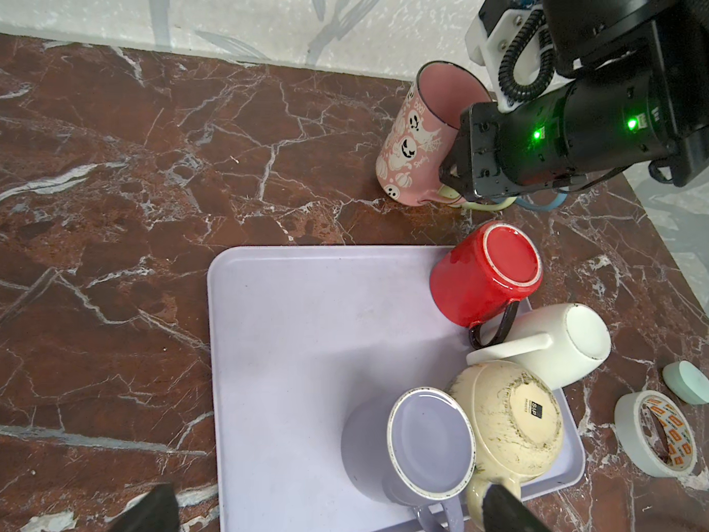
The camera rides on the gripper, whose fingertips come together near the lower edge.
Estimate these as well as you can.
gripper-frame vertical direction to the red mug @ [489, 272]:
Down
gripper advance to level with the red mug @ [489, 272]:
0.255 m
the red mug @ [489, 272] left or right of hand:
Right
